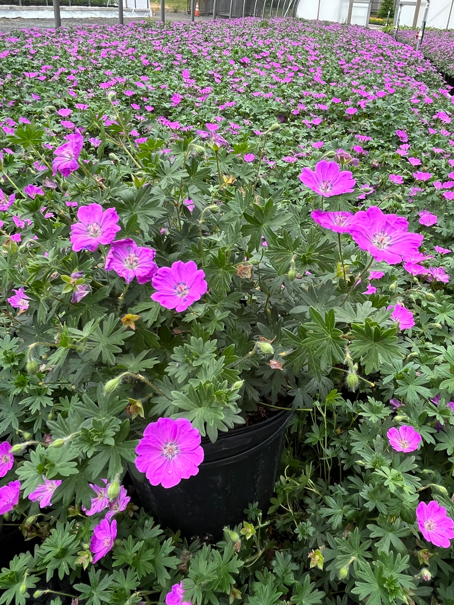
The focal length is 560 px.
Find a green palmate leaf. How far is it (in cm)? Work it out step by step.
Location: (375, 345)
Edges: (352, 331), (400, 358)
Apparent size = √((400 - 352)² + (358 - 331)²) = 55 px
Actual size ≈ 3.0 cm
Depth = focal length × actual size / apparent size = 560 × 3.0 / 55 = 30.5 cm
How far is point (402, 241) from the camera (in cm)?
32.3
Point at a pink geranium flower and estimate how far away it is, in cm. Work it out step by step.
Location: (384, 235)
Edges: (353, 221), (418, 253)
Apparent size = √((418 - 353)² + (253 - 221)²) = 72 px
Actual size ≈ 4.1 cm
Depth = focal length × actual size / apparent size = 560 × 4.1 / 72 = 31.9 cm
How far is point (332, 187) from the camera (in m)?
0.341
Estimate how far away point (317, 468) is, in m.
0.476
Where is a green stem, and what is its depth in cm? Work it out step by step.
Location: (356, 282)
Edges: (340, 305), (373, 256)
Apparent size = √((373 - 340)² + (305 - 256)²) = 59 px
Actual size ≈ 3.6 cm
Depth = focal length × actual size / apparent size = 560 × 3.6 / 59 = 34.2 cm
